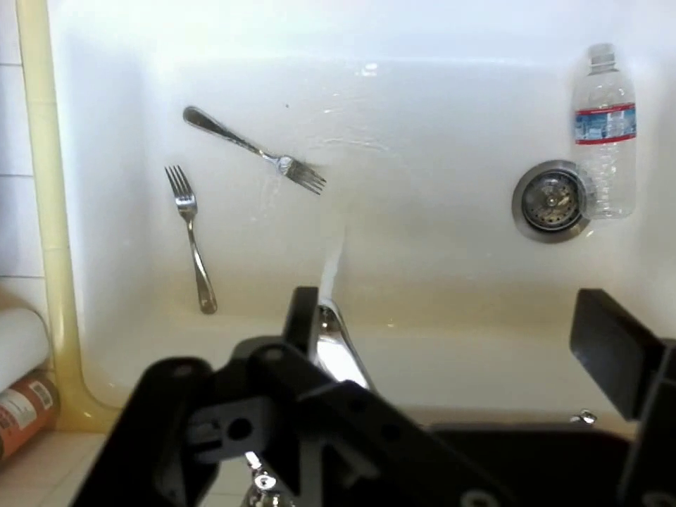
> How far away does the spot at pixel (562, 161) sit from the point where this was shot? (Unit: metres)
About 0.668m
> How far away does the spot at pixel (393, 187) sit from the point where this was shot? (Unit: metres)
About 0.690m
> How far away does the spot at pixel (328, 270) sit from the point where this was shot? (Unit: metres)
About 0.718m
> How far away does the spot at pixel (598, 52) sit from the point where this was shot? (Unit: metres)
About 0.615m
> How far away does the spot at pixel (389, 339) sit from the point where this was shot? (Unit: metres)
About 0.721m
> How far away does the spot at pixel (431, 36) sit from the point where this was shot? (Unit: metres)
About 0.627m
